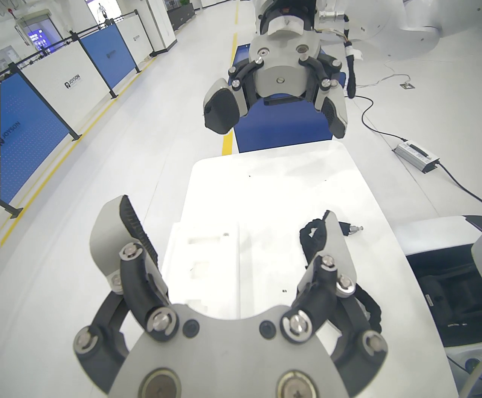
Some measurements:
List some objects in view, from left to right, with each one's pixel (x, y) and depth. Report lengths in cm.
- white partition panel: [67, 78], 254.5 cm
- blue partition panel: [106, 47], 325.3 cm
- white partition panel: [131, 28], 391.5 cm
- black planter box: [178, 16], 517.9 cm
- blue partition panel: [264, 126], 72.0 cm
- silver power adapter: [425, 161], 116.8 cm

